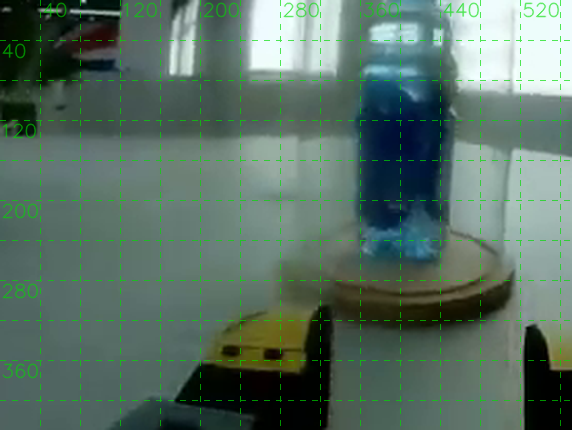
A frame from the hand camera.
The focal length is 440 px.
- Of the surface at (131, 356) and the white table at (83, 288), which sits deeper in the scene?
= white table at (83, 288)
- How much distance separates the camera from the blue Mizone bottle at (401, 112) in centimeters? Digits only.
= 27.3
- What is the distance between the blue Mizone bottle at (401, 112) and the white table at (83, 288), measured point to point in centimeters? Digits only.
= 27.5
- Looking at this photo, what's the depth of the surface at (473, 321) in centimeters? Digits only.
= 25.4
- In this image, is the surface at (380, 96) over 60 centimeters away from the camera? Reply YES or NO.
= NO
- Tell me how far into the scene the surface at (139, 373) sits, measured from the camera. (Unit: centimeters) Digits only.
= 22.3
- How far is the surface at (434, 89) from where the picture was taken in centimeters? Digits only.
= 26.4
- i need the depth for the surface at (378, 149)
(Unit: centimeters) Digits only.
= 28.7
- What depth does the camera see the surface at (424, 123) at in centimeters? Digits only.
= 27.1
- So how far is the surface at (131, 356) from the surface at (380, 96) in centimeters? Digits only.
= 22.9
